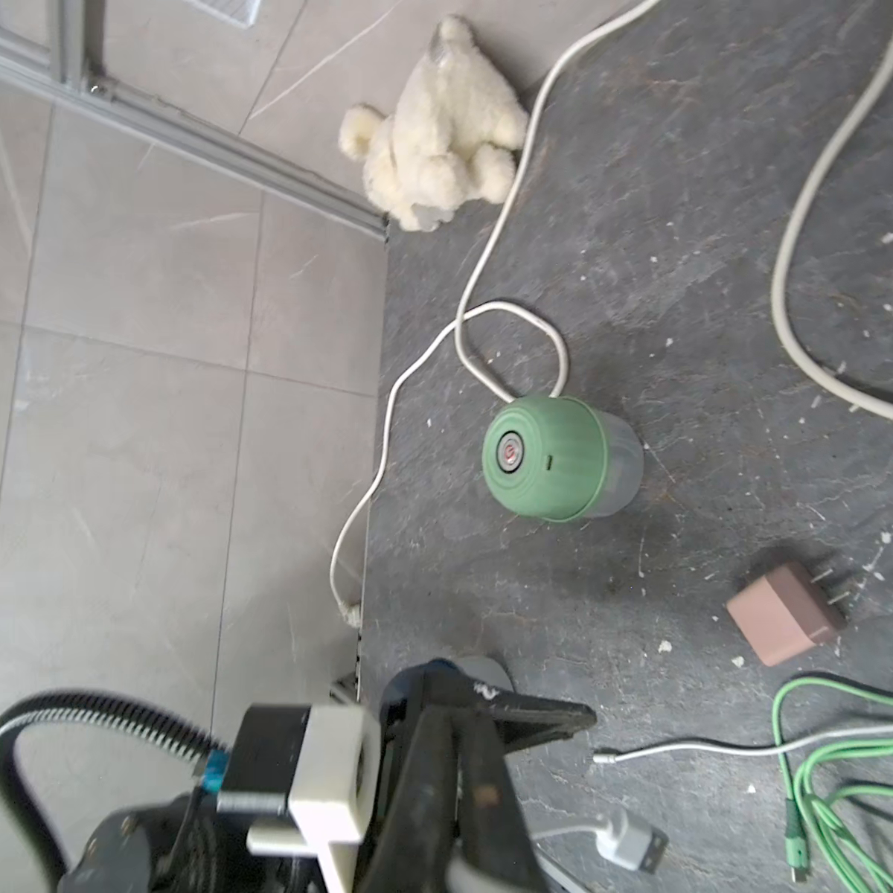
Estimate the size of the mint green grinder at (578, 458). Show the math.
Physical size ≈ 12.4 cm
Edge pixels: (482, 458), (643, 458)
Size in pixels = 643 - 482 = 161 px
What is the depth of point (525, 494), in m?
0.346
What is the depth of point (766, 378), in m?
0.335
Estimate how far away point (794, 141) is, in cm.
33.4
